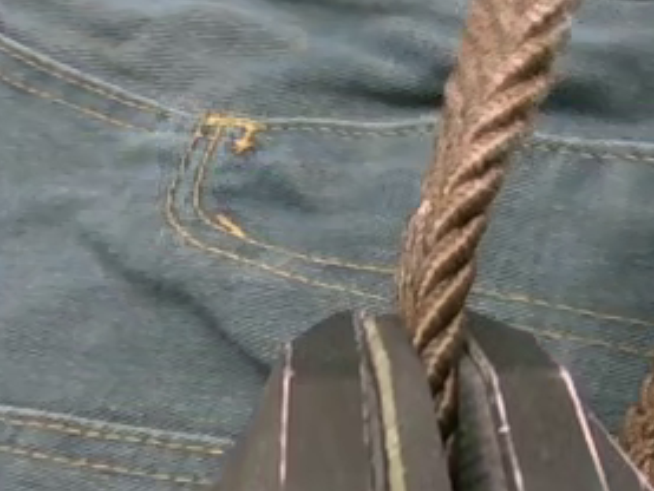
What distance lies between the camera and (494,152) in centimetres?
8.2

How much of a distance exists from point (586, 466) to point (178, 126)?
0.185m

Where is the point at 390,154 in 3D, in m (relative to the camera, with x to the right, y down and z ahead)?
(0.014, -0.020, 0.206)

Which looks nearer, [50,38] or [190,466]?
[190,466]

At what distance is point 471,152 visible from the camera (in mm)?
83

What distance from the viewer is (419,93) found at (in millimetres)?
218

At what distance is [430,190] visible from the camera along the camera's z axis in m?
0.087

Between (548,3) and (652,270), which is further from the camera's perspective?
(652,270)

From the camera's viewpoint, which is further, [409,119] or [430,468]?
[409,119]

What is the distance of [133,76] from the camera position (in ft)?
0.836

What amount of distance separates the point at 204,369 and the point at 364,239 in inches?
1.67

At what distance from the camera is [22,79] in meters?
0.266

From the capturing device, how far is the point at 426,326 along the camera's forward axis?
0.270 ft

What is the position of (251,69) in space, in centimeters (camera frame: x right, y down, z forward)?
(-1.9, -4.5, 24.2)

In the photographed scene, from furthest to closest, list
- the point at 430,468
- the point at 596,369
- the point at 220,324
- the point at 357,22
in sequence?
1. the point at 357,22
2. the point at 220,324
3. the point at 596,369
4. the point at 430,468

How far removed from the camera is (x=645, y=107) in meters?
0.194

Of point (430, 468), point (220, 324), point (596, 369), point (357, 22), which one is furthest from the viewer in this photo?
point (357, 22)

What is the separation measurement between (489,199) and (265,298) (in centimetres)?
11.4

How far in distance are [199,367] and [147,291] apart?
26mm

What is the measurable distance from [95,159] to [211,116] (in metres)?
0.032

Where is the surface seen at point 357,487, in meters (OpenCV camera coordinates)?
(0.002, 0.017, 0.065)

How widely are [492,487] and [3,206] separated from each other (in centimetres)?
20.2

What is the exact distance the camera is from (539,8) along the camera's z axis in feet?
0.271
